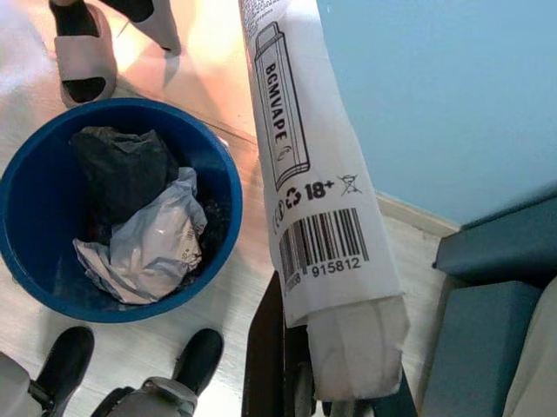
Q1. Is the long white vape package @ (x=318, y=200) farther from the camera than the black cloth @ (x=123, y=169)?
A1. No

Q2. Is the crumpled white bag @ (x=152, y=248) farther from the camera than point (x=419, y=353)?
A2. No

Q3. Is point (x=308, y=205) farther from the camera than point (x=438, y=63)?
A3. No

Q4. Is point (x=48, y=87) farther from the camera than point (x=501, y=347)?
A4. Yes

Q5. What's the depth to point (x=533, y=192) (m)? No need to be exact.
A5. 0.54

